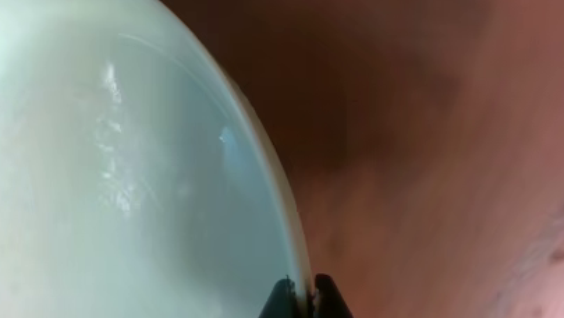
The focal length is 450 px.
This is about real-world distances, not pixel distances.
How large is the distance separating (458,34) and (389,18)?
0.025 m

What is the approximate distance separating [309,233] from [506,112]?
0.086 meters

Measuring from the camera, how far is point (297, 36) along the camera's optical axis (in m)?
0.179

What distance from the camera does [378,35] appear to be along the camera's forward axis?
6.53 inches

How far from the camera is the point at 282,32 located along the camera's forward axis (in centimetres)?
18.1

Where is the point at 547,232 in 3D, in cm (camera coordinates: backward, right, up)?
(-14.9, 8.9, -2.5)

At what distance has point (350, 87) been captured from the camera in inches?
6.77

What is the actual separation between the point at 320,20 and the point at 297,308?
12.3 centimetres

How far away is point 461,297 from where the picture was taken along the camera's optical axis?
0.533 feet

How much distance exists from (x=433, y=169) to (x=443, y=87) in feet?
0.097

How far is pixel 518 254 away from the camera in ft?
0.504

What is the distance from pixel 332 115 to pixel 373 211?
4.0 centimetres

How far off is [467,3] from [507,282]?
98mm

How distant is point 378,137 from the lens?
0.169 m

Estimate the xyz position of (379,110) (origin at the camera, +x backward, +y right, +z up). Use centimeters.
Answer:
(-16.8, 3.7, 1.8)

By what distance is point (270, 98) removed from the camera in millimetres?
186

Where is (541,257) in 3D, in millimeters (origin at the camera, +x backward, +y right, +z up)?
(-151, 88, -33)

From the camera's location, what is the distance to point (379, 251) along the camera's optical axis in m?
0.174
